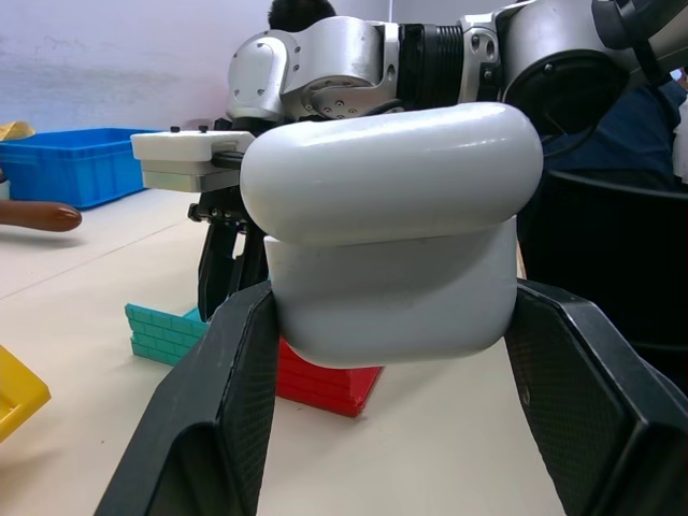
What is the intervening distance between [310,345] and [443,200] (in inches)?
1.60

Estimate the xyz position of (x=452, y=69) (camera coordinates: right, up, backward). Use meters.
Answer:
(0.070, 0.124, -0.272)

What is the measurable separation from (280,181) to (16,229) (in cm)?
52.9

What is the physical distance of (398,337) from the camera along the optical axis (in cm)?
8.6

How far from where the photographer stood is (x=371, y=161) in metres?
0.07

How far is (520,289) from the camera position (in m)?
0.09

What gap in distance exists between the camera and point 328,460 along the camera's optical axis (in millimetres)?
198

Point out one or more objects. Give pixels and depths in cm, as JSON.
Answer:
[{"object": "white case", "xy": [393, 230], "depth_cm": 7.6}]

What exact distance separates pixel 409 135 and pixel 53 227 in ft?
1.64

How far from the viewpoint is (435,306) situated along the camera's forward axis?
84 mm

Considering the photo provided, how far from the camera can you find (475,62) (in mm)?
269

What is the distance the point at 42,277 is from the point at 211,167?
0.851 feet

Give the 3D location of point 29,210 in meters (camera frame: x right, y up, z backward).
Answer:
(-0.342, 0.055, -0.456)

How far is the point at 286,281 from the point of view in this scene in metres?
0.09

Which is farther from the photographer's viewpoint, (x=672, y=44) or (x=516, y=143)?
(x=672, y=44)

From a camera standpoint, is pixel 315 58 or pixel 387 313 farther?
pixel 315 58

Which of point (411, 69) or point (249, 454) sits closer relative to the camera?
point (249, 454)

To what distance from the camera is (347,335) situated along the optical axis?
0.09m
